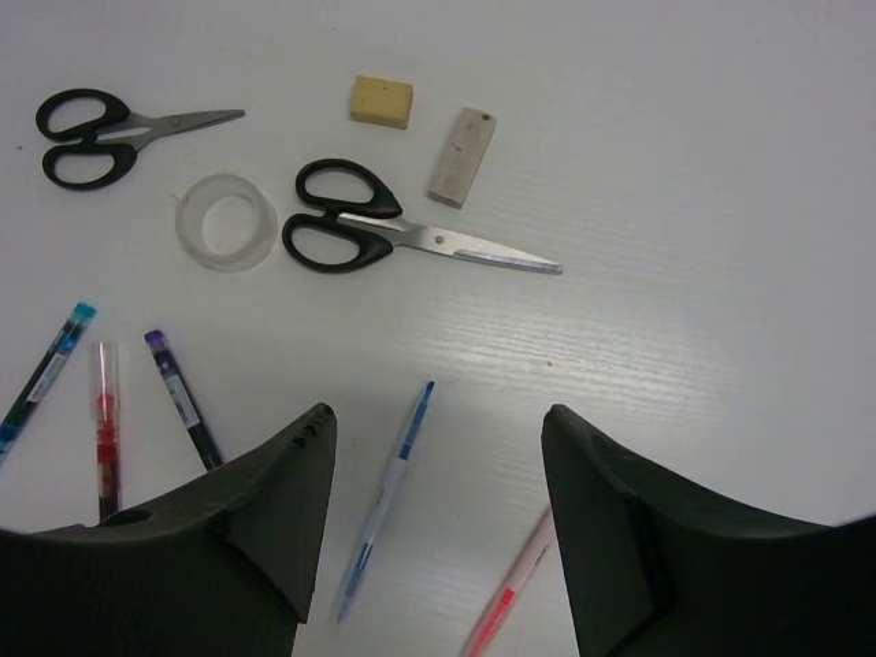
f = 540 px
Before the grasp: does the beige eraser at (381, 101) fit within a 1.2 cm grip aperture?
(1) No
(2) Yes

(1) No

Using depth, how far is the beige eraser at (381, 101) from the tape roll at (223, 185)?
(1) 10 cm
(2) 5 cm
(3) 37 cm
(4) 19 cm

(1) 10 cm

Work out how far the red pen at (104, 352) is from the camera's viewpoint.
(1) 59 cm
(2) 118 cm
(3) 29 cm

(3) 29 cm

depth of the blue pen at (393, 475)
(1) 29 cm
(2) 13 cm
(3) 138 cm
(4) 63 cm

(1) 29 cm

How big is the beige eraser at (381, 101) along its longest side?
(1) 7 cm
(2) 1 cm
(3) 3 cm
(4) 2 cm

(3) 3 cm

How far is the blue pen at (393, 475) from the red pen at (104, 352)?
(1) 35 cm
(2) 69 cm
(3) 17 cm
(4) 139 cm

(3) 17 cm

